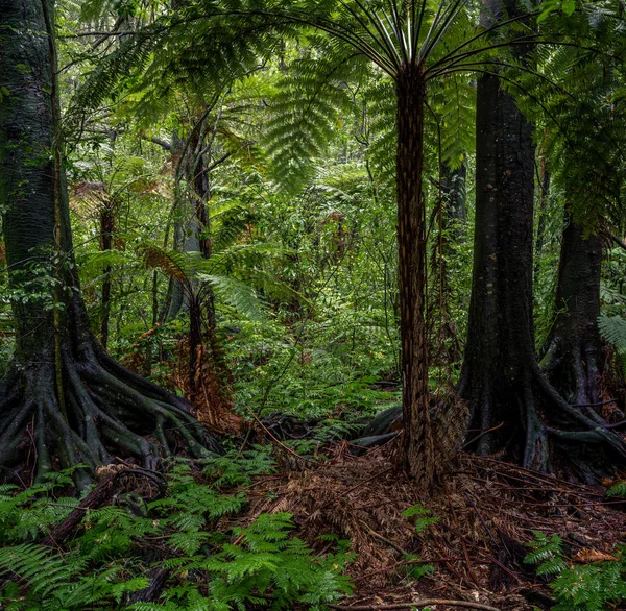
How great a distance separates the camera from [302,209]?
7.46 metres

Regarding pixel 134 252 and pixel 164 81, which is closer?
pixel 164 81

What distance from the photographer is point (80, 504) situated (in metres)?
2.79

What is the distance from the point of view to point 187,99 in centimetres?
578

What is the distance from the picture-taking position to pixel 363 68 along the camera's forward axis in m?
3.12

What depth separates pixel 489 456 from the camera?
352 centimetres

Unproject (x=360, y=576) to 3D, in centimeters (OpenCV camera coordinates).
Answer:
(23, 133, 227)

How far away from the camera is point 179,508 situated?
3.01 meters

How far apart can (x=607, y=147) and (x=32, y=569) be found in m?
3.94

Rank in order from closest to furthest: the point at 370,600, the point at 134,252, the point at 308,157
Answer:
the point at 370,600, the point at 308,157, the point at 134,252

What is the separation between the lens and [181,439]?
4.19 m

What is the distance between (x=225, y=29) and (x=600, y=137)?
2441 mm

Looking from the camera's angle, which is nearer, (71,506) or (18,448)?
(71,506)

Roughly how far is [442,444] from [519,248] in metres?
1.93

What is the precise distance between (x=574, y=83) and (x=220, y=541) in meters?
3.55

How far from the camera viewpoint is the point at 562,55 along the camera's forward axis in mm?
2918

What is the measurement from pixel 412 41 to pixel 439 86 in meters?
1.12

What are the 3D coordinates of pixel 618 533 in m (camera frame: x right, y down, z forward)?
(1.83, 1.36, 2.77)

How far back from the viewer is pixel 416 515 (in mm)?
2619

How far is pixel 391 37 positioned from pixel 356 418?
3385 millimetres

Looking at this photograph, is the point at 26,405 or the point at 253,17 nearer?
the point at 253,17

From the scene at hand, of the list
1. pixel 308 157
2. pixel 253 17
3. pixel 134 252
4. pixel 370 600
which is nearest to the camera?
pixel 370 600

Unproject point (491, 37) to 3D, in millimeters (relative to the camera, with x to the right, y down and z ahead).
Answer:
(1077, -1617, 2787)
